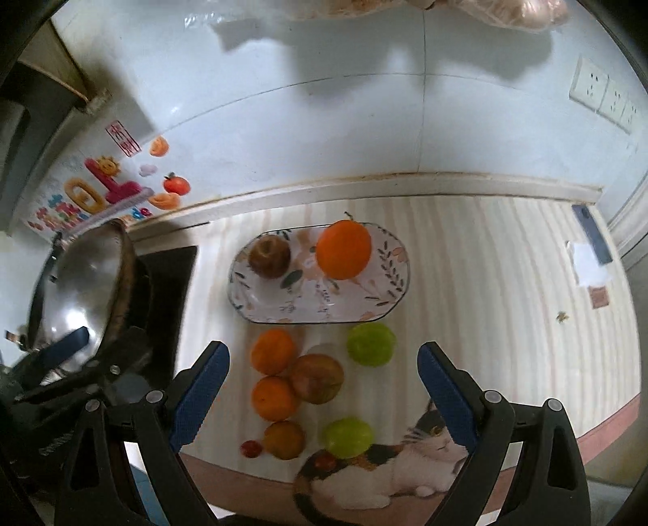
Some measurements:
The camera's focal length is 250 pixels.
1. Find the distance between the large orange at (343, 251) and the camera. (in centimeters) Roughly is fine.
about 32 cm
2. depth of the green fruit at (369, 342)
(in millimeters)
about 292 mm
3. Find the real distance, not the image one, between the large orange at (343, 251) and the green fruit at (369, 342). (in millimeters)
about 120 mm
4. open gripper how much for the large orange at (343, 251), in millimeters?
about 74 mm
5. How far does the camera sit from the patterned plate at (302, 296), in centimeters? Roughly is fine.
about 38 cm
